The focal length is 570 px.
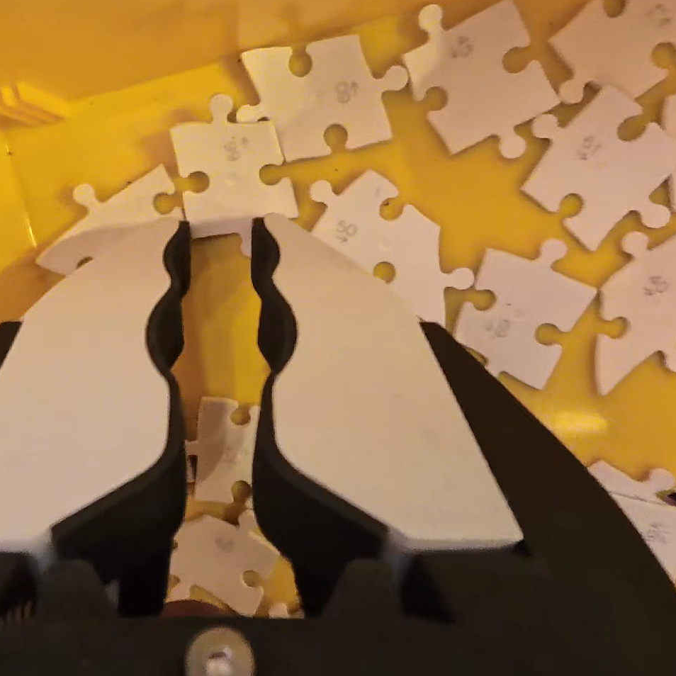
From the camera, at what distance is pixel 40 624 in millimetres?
51

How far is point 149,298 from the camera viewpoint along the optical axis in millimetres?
93

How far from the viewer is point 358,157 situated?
13.8cm

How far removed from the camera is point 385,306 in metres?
0.100

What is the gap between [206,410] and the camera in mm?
154

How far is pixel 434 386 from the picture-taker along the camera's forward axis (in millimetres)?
87

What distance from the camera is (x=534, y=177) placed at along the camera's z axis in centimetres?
14.3

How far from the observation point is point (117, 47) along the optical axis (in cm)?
10.6

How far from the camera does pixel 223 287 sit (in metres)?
0.146
